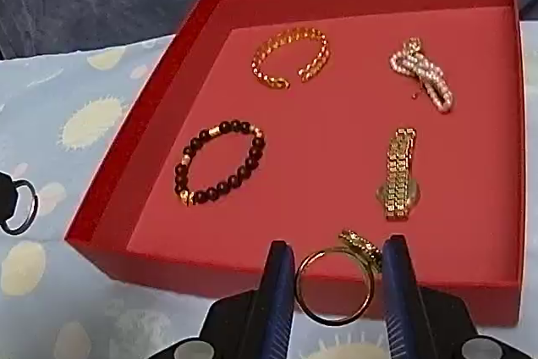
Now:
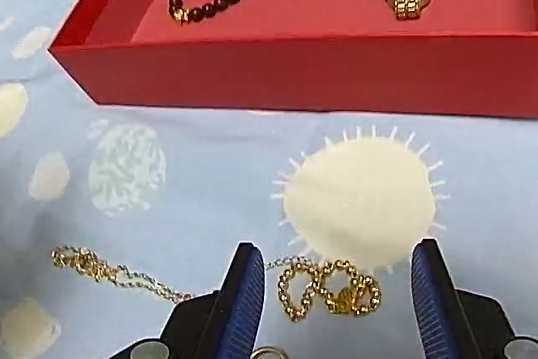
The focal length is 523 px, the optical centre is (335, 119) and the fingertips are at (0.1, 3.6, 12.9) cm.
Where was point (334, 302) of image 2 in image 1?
out of view
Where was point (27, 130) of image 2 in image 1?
[47, 294]
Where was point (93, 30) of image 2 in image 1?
[103, 215]
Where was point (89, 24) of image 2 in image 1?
[100, 210]
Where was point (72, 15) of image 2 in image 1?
[84, 202]
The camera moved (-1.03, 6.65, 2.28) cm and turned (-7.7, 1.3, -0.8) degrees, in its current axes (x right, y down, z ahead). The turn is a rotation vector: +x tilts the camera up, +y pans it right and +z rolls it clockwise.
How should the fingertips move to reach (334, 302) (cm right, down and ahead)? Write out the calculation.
In image 1: out of view, so can't triangulate
Depth ~ 18.7 cm
Right of the camera ~ 0.0 cm
Down from the camera ~ 6.8 cm
Offset = (right, down, depth) - fingertips = (0.0, 6.8, 18.7) - (0.1, 3.6, 12.9) = (-0.1, 3.2, 5.8) cm
Between the fingers? no
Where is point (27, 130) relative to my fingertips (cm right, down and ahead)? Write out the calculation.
In image 1: (47, 294)
Lens distortion: too large to triangulate
Depth ~ 28.3 cm
Right of the camera ~ -19.1 cm
Down from the camera ~ 0.7 cm
Offset = (right, down, depth) - fingertips = (-19.1, 0.7, 28.3) - (0.1, 3.6, 12.9) = (-19.2, -2.9, 15.4) cm
Between the fingers? no
